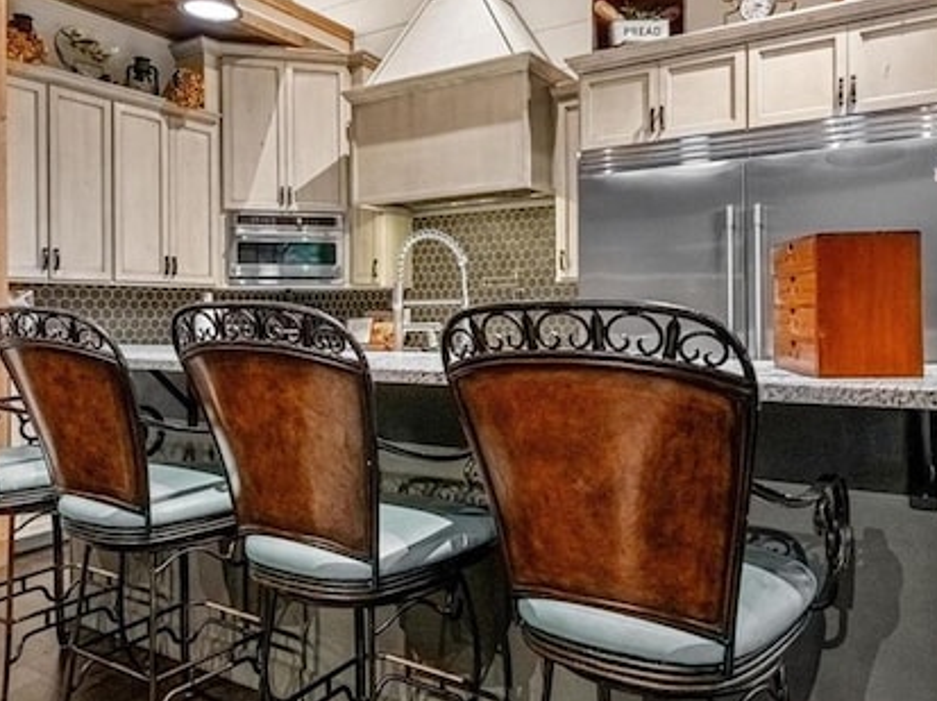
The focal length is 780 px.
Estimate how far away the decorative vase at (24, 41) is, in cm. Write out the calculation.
Edges: (26, 13), (26, 63)
Real size ≈ 25.6 cm
Size in the image = 63 − 13 = 50 px
Distance = focal length × real size ÷ size in the image = 780 × 25.6 ÷ 50 = 399.4 cm
